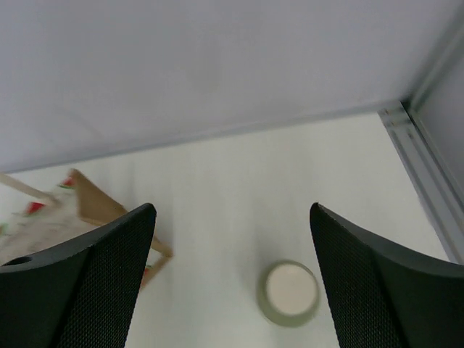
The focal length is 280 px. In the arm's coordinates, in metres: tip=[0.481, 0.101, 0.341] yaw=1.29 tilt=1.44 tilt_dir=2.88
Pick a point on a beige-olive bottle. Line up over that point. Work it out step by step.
Beige-olive bottle: pixel (290, 292)
Going straight down, the gripper lands at: (261, 298)
Gap right in the image ~ 0.035 m
Gap up in the image ~ -0.016 m, after correcting for the viewing angle (in raw pixels, the point is above the landing spot)
Image right, in the arm's axes = (cos(yaw), sin(yaw)) = (cos(1.29), sin(1.29)) = (0.277, 0.961)
Image up, in the arm's axes = (-sin(yaw), cos(yaw)) = (-0.961, 0.277)
Move = gap right * image right + gap up * image up = 0.035 * (0.277, 0.961) + (-0.016) * (-0.961, 0.277) = (0.025, 0.029) m
Goal = tip + move = (0.481, 0.101) + (0.025, 0.029) = (0.506, 0.130) m
Length of the move = sqrt(0.025**2 + 0.029**2) = 0.038 m
Lined up before the move (within 0.02 m)? 0.038 >= 0.02, so no
